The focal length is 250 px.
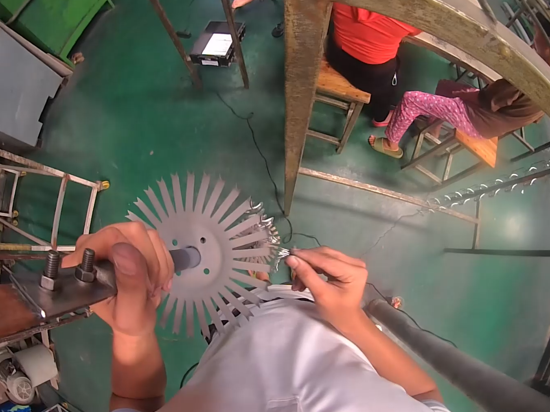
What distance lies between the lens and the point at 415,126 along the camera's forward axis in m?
1.621

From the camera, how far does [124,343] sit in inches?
7.35

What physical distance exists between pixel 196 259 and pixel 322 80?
3.254ft

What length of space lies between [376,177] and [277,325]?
1528mm

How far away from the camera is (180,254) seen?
0.300m

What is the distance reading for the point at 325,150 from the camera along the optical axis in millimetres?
1556

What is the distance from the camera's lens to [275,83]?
1520 millimetres

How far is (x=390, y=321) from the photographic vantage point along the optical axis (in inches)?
40.96

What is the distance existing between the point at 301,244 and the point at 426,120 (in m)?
1.319

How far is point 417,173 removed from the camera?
4.927ft

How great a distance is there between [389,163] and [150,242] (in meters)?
1.696

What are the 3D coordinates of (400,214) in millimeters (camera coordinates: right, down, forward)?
(859, 50, 1565)

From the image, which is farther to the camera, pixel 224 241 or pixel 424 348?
pixel 424 348

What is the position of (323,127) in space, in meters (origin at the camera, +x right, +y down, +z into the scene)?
(0.314, -0.509, 1.543)

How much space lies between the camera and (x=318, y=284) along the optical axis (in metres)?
0.298

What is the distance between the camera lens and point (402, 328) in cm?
91.1

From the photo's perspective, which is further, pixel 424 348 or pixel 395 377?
pixel 424 348

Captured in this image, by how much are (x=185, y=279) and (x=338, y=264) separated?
7.67 inches

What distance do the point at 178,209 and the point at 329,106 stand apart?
4.992 feet

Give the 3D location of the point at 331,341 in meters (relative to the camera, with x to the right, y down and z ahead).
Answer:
(0.079, 0.189, 0.309)
